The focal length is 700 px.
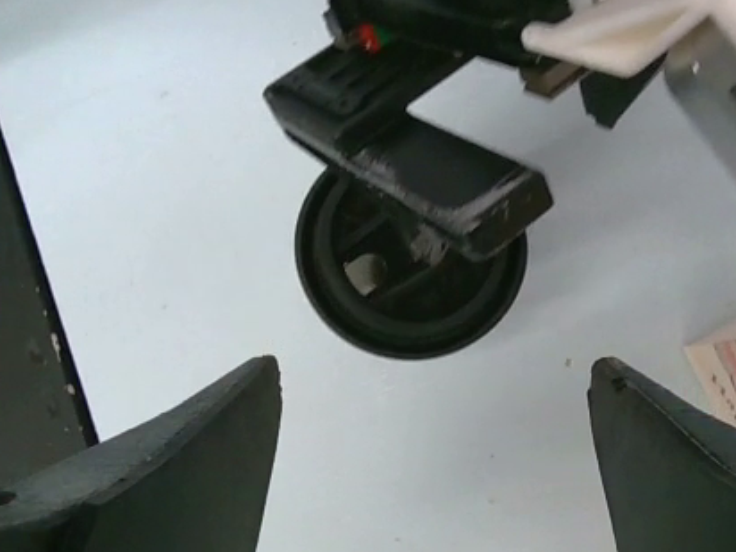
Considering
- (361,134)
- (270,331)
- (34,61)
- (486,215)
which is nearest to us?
(486,215)

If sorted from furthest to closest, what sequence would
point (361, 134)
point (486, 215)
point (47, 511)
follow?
point (361, 134) → point (486, 215) → point (47, 511)

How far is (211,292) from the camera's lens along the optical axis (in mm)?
384

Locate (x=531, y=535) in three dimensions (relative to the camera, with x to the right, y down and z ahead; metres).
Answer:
(0.082, 0.129, 0.339)

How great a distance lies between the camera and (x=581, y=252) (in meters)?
0.35

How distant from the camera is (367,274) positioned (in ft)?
0.85

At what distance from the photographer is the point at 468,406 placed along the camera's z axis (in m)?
0.35

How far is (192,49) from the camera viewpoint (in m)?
0.40

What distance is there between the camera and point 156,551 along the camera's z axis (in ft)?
0.29

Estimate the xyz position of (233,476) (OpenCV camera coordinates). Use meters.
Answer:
(-0.022, 0.033, 0.118)

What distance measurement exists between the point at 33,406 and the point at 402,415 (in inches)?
7.88

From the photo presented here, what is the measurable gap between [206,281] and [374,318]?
0.15m

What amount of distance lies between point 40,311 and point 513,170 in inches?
13.06

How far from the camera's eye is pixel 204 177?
39.2 cm

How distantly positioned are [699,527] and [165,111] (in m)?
0.37

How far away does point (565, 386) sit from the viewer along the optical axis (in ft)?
1.13

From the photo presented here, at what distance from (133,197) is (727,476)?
0.37 m

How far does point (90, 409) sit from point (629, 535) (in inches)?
13.20

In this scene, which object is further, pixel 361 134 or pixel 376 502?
pixel 376 502

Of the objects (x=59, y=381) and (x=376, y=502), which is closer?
(x=376, y=502)

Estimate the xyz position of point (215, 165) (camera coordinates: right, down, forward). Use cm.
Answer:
(-8.2, -6.0, 39.2)

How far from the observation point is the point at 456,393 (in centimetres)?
35.4

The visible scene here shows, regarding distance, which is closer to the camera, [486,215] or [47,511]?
[47,511]
